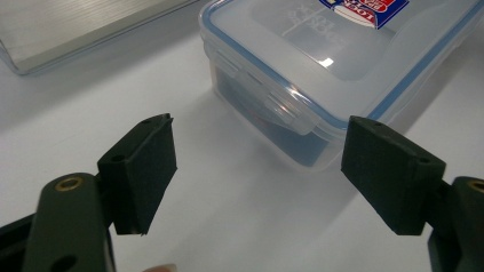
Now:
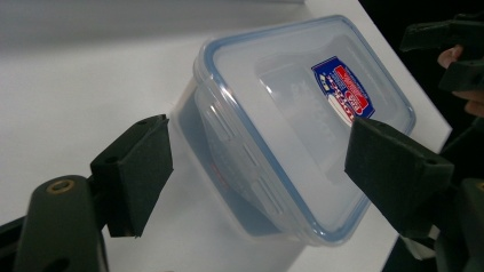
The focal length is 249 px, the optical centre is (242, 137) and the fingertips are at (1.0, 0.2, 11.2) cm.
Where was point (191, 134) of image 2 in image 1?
[226, 92]
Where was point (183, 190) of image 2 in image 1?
[231, 139]
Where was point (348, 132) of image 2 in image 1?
[366, 31]
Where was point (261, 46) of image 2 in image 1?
out of view
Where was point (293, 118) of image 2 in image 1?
[291, 35]
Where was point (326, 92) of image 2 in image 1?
[331, 4]
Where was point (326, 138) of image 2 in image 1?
[335, 44]
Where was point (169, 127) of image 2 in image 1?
[214, 97]
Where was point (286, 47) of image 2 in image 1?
out of view
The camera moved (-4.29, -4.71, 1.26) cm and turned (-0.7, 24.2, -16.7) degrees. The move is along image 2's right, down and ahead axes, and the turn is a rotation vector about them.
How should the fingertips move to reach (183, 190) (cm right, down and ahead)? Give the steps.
In image 1: (231, 139)
Lens distortion: small
With the camera's turn undone = (231, 139) rotated by (0.7, -24.2, 16.7) degrees = (119, 116)
Shift in y = 116 - 190 = -74 px
Pixels from centre = 116 - 137 = -21 px
Depth = (focal length * move down - pixels from centre * move ahead) / shift = (249 * (-4.71) - (-21) * 1.26) / (-74) = (-1172.79 - (-26.46)) / (-74) = -1146.33 / (-74) = 15.5 cm
Right of the camera = (x - centre x) * depth / focal length = (183 - 242) * 15.5 / 249 = -3.7 cm
Down from the camera = (y - centre y) * depth / focal length = (190 - 137) * 15.5 / 249 = 3.3 cm
Offset = (right, down, depth) - fingertips = (-3.7, 3.3, 15.5) - (1.0, 0.2, 11.2) = (-4.7, 3.1, 4.3) cm
Between the fingers? no
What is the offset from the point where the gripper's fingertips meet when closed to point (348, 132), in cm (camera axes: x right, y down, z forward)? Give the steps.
In image 1: (366, 31)
Lens distortion: small
With the camera's turn undone = (366, 31) rotated by (0.7, -24.2, 16.7) degrees = (275, 62)
Shift in x = 275 - 348 = -73 px
Pixels from centre = 275 - 242 = 33 px
Depth = (focal length * move right - pixels from centre * move ahead) / shift = (249 * (-4.29) - 33 * 1.26) / (-73) = (-1068.21 - 41.58) / (-73) = -1109.79 / (-73) = 15.2 cm
Right of the camera = (x - centre x) * depth / focal length = (348 - 242) * 15.2 / 249 = 6.5 cm
Down from the camera = (y - centre y) * depth / focal length = (132 - 137) * 15.2 / 249 = -0.3 cm
Offset = (right, down, depth) - fingertips = (6.5, -0.3, 15.2) - (1.0, 0.2, 11.2) = (5.5, -0.5, 4.0) cm
Between the fingers? no
